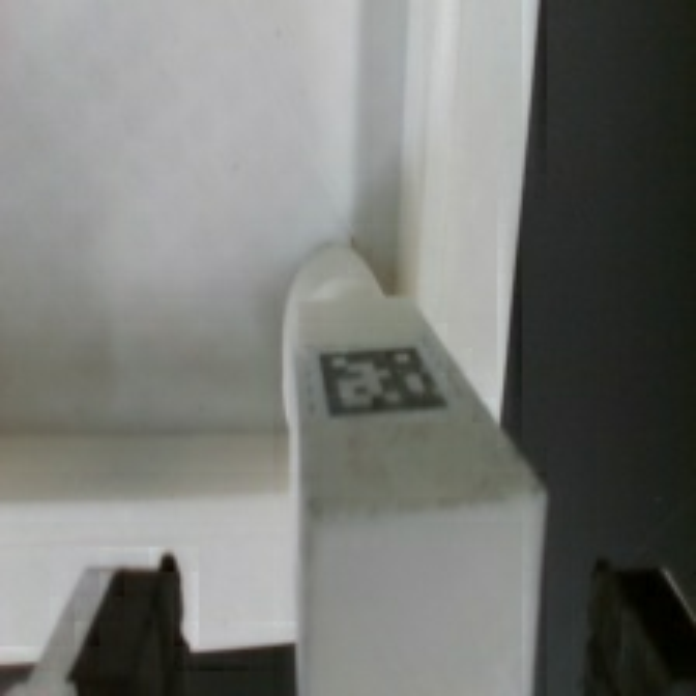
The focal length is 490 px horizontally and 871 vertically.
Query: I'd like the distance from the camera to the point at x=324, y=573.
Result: About 2.4 in.
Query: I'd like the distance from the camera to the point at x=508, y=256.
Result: About 5.2 in.
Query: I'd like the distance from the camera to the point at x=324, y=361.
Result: About 3.8 in.
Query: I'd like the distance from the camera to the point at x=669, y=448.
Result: About 7.4 in.
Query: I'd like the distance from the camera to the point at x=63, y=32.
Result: About 5.2 in.
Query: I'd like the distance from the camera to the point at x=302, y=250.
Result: About 5.9 in.
